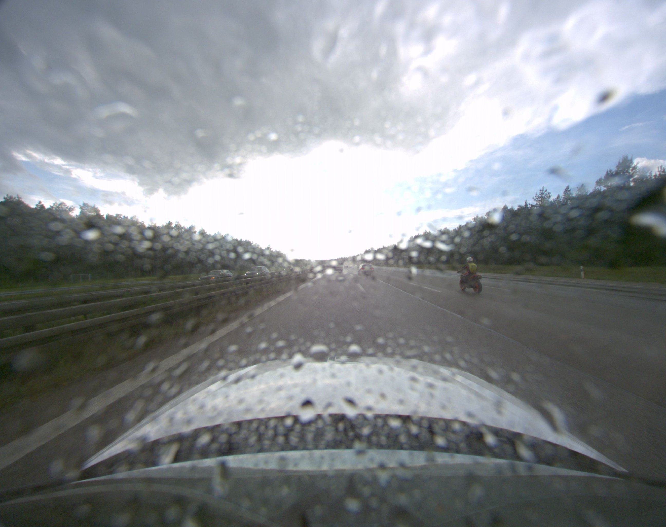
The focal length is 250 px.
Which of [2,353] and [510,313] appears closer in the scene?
[2,353]

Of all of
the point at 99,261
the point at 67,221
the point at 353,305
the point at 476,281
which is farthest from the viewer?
the point at 99,261

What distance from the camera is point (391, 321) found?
6339mm

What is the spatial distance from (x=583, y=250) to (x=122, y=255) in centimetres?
7596

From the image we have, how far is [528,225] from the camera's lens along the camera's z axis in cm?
4078

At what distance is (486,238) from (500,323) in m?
48.6

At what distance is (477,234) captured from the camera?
5437 centimetres

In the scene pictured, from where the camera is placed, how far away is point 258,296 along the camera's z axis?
10.9 meters

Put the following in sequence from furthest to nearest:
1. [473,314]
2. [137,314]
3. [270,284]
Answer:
[270,284] → [473,314] → [137,314]

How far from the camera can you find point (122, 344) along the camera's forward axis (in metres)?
4.32

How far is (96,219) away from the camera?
48.7 meters

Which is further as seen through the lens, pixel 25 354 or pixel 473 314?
pixel 473 314

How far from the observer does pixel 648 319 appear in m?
6.18

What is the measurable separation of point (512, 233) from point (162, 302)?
151 feet

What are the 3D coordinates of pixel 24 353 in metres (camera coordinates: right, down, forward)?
(-4.06, 1.17, 3.22)

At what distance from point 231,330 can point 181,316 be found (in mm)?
1957

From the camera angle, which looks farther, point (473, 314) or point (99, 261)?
point (99, 261)

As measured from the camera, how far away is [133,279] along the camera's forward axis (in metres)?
44.6

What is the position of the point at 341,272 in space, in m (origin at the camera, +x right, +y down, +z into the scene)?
(0.64, 1.82, 42.67)

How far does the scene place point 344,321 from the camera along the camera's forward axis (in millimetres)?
6578

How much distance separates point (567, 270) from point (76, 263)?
85794 millimetres

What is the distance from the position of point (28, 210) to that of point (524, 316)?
236 ft

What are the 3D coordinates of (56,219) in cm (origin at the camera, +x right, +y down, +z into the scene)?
(-5098, -765, 4518)
